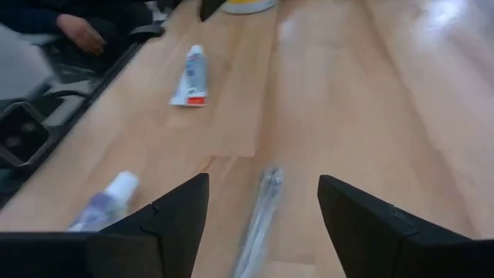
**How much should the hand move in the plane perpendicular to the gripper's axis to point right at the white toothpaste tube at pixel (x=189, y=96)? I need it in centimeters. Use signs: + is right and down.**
[-6.8, -0.7]

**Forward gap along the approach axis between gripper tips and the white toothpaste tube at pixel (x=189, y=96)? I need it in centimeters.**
16.7

